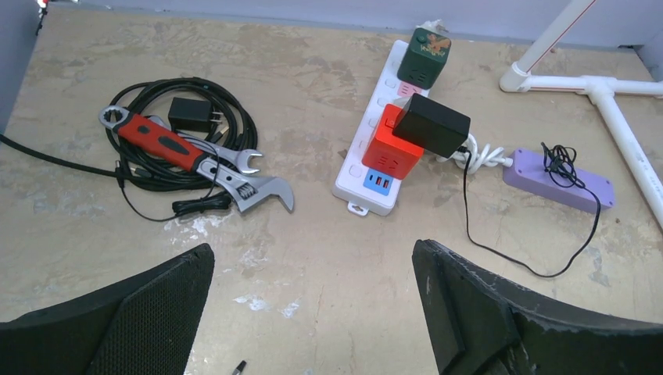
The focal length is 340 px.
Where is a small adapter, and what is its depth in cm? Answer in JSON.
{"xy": [191, 116], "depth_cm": 41.9}
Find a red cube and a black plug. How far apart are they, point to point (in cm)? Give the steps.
Red cube: at (388, 148), depth ≈ 38.5 cm
Black plug: at (431, 123), depth ≈ 35.3 cm
Offset in the image plane ≈ 4.6 cm
Depth offset = 38.5 - 35.3 = 3.2 cm
Distance = √(offset in the image plane² + depth offset²) = √(4.6² + 3.2²) = 5.6 cm
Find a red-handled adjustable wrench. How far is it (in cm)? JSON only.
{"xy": [168, 144], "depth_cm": 39.6}
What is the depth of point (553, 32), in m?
0.474
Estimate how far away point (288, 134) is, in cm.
46.5
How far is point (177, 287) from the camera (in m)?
0.108
